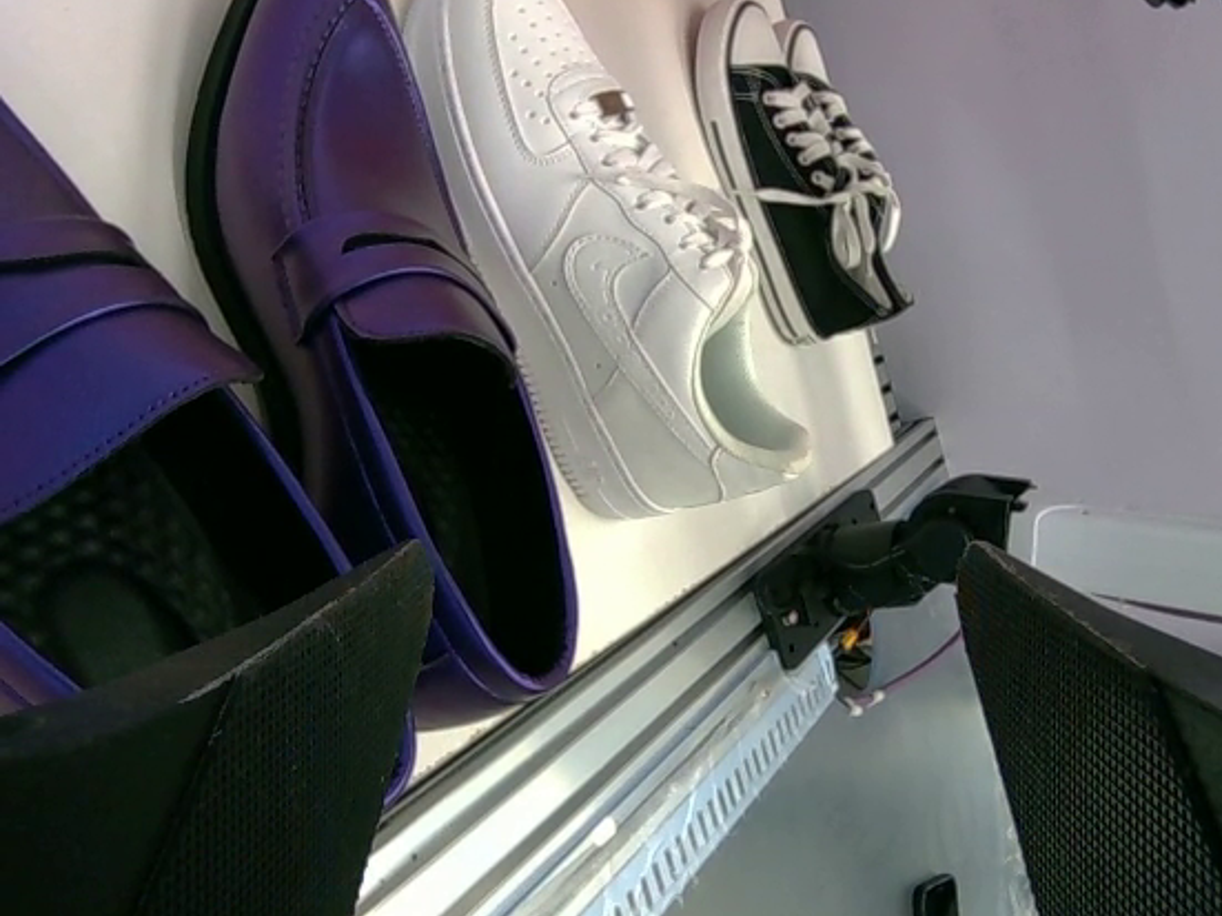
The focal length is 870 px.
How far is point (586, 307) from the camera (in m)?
0.397
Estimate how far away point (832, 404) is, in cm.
72.9
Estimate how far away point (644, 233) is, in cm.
39.1
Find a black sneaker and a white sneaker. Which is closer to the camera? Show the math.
Black sneaker: at (766, 129), depth: about 61.5 cm
White sneaker: at (613, 262), depth: about 39.2 cm
Comparison: 39.2 < 61.5
Closer: white sneaker
